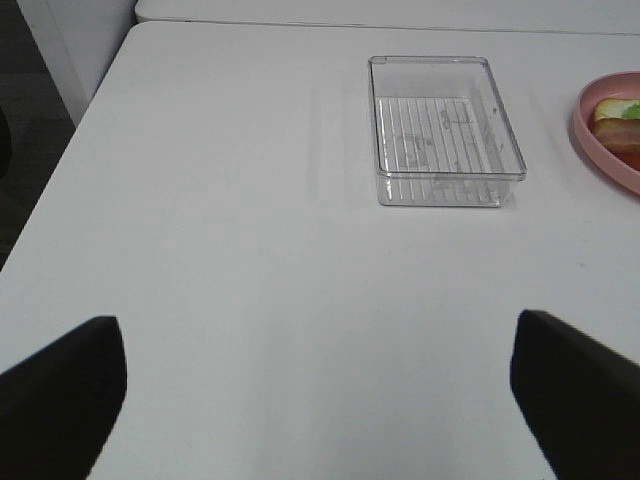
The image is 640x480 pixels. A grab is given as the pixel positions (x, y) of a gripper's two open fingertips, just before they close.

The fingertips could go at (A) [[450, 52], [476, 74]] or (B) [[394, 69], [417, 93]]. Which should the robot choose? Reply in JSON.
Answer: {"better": "B", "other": "finger_hits_object"}

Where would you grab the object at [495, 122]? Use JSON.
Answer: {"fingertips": [[483, 166], [532, 186]]}

